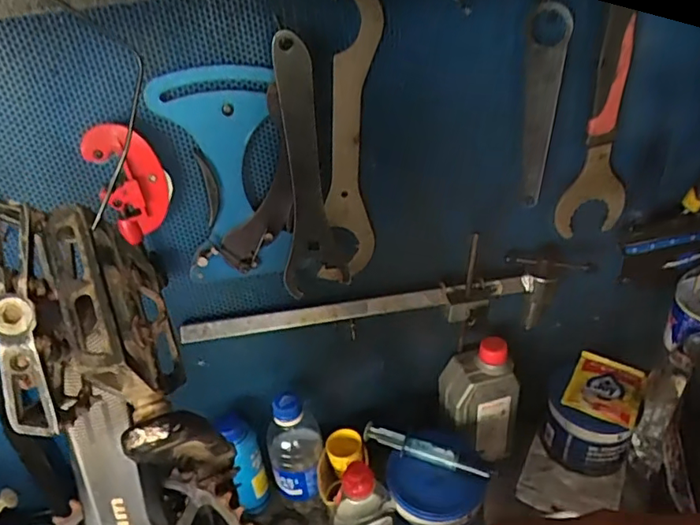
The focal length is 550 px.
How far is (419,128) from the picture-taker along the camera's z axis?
0.552 meters

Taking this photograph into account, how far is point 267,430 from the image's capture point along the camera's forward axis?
63.0 centimetres

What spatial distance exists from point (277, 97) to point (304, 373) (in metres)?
0.316

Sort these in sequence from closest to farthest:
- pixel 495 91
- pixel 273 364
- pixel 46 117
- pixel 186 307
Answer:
pixel 46 117 < pixel 495 91 < pixel 186 307 < pixel 273 364

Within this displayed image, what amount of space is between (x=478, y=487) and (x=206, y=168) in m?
0.412

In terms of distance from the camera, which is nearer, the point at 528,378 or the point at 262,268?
the point at 262,268

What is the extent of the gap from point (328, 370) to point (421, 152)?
26.8 cm

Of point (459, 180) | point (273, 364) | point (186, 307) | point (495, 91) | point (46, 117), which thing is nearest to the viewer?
point (46, 117)

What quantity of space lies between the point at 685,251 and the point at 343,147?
1.270 ft

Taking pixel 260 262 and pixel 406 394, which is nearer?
pixel 260 262

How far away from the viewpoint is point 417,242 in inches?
28.08

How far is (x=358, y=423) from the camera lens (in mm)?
701

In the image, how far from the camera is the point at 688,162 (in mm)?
562

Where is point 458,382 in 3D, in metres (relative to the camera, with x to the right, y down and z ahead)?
(0.125, 0.138, 0.637)

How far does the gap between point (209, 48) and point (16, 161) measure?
7.42 inches

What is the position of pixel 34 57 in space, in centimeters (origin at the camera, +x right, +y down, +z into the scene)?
(-24.0, -15.6, 42.1)

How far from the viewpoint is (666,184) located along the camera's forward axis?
1.879 feet

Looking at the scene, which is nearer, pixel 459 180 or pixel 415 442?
pixel 415 442

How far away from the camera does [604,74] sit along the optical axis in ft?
1.656

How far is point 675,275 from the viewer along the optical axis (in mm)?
621

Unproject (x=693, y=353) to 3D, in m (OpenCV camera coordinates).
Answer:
(0.337, 0.089, 0.543)

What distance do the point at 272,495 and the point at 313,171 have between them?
41.1 cm

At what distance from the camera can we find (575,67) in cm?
47.9
